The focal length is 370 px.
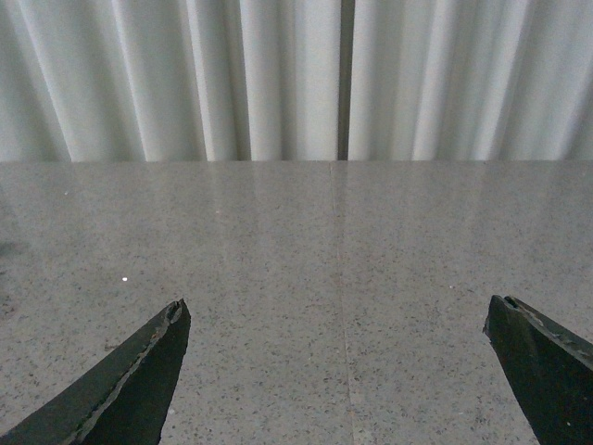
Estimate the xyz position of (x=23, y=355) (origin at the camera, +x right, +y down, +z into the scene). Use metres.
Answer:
(-0.220, 0.103, 0.294)

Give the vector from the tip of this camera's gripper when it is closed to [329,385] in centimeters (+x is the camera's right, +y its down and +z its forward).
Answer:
(1.6, 9.3, 16.7)

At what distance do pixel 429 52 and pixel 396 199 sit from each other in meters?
0.256

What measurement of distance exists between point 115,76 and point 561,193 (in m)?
0.758

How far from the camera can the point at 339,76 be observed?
24.37 inches

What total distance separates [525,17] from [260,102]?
1.405 feet

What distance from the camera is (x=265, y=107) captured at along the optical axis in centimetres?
63.8

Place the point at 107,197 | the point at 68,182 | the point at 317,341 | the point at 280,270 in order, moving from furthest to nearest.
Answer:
the point at 68,182, the point at 107,197, the point at 280,270, the point at 317,341

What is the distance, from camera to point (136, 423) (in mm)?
74

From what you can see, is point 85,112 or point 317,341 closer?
point 317,341

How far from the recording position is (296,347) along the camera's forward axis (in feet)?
0.977

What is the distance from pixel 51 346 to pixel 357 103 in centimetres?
54.2

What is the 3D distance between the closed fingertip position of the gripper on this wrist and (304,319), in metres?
0.232

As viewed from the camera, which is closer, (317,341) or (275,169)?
(317,341)

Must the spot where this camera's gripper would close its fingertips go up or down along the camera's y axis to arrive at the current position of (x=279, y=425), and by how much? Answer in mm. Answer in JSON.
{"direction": "down", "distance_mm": 109}

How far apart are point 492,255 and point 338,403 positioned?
0.841ft

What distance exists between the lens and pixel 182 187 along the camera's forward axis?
1.874 feet

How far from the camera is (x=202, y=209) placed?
19.93 inches

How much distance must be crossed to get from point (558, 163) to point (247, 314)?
0.617 meters

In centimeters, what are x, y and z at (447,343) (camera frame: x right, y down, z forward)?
(12.3, 9.5, 29.8)

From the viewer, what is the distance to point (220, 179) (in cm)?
59.8

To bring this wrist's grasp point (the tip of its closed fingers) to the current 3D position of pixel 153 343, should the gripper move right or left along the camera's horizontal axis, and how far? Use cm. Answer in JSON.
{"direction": "left", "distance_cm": 3.9}

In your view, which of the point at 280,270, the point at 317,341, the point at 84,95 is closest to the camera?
the point at 317,341

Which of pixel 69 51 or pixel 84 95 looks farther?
pixel 84 95

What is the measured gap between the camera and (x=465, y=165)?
2.087ft

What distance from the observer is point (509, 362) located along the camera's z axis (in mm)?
91

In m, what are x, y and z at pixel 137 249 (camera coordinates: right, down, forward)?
(-0.183, 0.027, 0.423)
